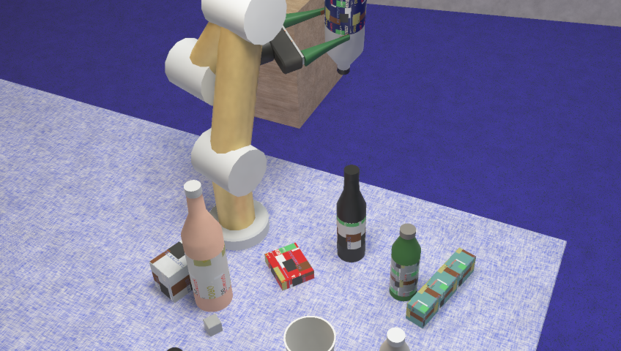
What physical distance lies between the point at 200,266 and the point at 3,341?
419 millimetres

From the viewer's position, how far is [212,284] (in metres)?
1.314

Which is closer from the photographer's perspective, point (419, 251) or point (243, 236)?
point (419, 251)

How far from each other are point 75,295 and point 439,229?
0.780 meters

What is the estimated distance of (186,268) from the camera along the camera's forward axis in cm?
136.3

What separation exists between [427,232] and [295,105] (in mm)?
1500

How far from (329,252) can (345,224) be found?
11.7 cm

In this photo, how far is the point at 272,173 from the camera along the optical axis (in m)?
1.679

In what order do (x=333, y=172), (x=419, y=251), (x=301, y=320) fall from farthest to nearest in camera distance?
(x=333, y=172) → (x=419, y=251) → (x=301, y=320)

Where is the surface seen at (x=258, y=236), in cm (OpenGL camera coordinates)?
(-11.3, -13.2, -148.5)

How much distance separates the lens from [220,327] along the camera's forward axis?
131.9cm

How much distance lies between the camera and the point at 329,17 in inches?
56.81

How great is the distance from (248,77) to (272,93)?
165.2cm

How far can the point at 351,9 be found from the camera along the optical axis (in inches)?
55.30

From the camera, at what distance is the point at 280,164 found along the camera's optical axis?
1703 mm

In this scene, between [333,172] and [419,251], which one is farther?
[333,172]

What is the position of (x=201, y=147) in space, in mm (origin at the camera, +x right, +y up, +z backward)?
(-220, 57, -1388)

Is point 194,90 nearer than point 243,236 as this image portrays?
Yes

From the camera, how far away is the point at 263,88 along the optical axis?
2932mm

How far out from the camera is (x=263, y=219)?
1.510m

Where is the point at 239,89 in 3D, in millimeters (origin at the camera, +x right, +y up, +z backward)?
(-134, 161, -1291)

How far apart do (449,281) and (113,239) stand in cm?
73.3

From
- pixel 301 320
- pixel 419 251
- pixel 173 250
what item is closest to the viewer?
pixel 301 320
